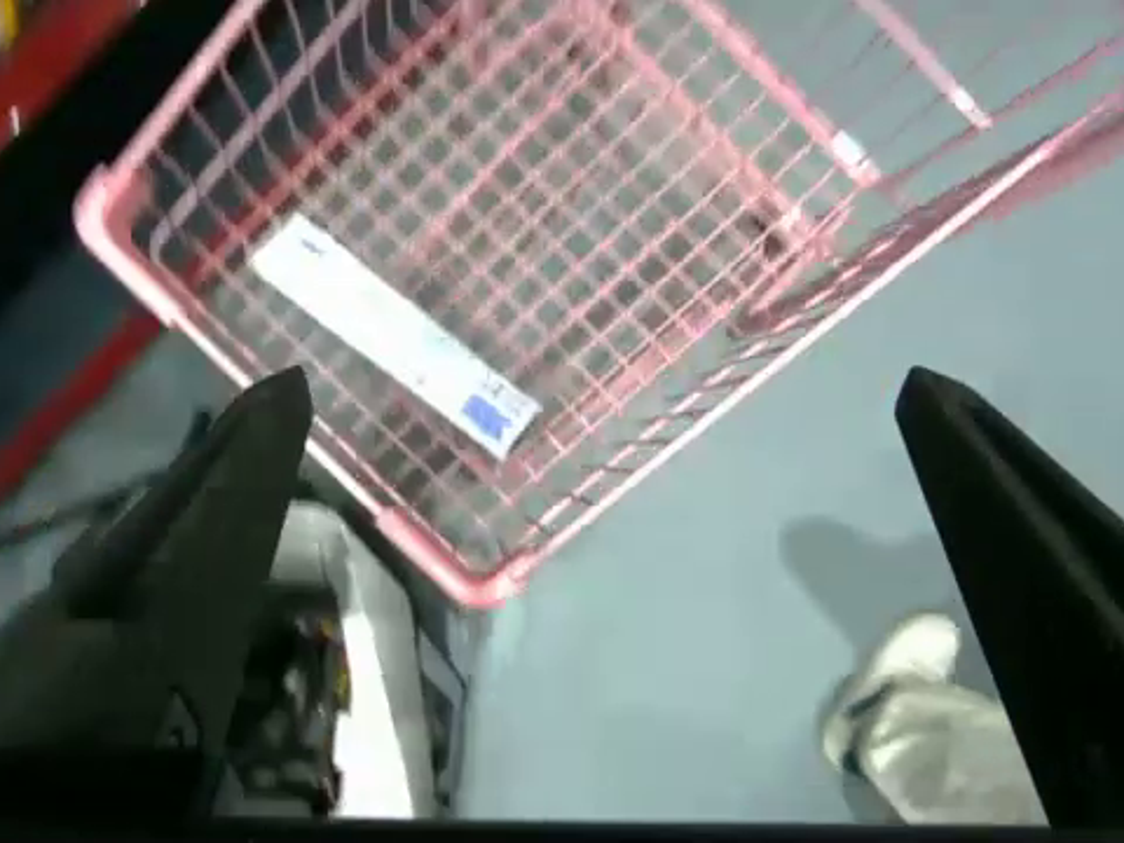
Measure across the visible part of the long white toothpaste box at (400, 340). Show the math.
Physical size ≈ 19.8 cm
Opposite edges: (273, 237), (518, 436)
Apparent size = √((518 - 273)² + (436 - 237)²) = 316 px
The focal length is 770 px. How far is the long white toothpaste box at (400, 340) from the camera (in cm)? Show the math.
Distance from the camera = focal length · physical size / apparent size = 770 · 19.8 / 316 = 48.2 cm
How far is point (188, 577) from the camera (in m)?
0.087
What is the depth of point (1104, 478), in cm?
116.4
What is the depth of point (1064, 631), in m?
0.084
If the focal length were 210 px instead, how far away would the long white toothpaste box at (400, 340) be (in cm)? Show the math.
Distance from the camera = focal length · physical size / apparent size = 210 · 19.8 / 316 = 13.2 cm
